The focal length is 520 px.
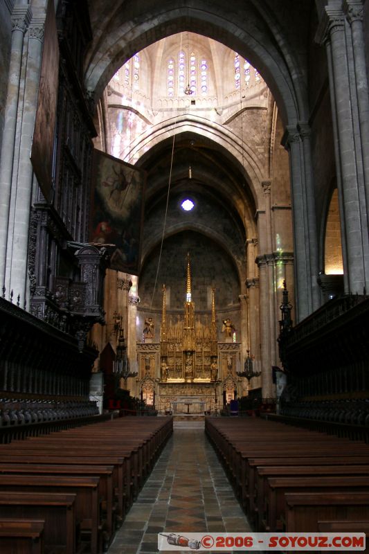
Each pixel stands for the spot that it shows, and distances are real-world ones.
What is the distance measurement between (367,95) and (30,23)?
7.65 metres

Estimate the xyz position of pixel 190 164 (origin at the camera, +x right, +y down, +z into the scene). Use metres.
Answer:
(0.35, -7.12, 33.19)

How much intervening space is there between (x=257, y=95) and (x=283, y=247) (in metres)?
8.38

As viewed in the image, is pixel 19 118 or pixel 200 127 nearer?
pixel 19 118

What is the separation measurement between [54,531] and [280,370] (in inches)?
543

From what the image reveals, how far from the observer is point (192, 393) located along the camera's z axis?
33094mm

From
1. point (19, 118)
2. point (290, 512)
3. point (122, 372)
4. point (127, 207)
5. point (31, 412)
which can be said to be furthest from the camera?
point (122, 372)

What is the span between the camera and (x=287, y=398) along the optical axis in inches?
591

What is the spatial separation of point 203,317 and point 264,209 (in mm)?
14360

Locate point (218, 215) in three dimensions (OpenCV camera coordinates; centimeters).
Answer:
(242, -442, 3747)

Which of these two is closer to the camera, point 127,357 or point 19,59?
point 19,59

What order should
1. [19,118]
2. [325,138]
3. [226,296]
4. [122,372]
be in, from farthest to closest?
[226,296]
[122,372]
[325,138]
[19,118]

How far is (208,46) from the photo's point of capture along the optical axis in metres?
29.6

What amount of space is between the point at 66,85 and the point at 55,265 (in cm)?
569

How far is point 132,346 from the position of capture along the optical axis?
3234cm

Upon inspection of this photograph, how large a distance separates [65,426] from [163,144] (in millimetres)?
21521

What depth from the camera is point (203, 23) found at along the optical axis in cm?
2019

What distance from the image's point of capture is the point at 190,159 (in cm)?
3281

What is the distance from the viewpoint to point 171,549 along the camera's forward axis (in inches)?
132

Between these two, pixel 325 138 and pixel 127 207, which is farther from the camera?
pixel 127 207

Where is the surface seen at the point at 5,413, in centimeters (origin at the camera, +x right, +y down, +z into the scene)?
(-250, 191, 732)

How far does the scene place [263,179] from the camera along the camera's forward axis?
26.2 m

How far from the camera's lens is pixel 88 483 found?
3.20 m
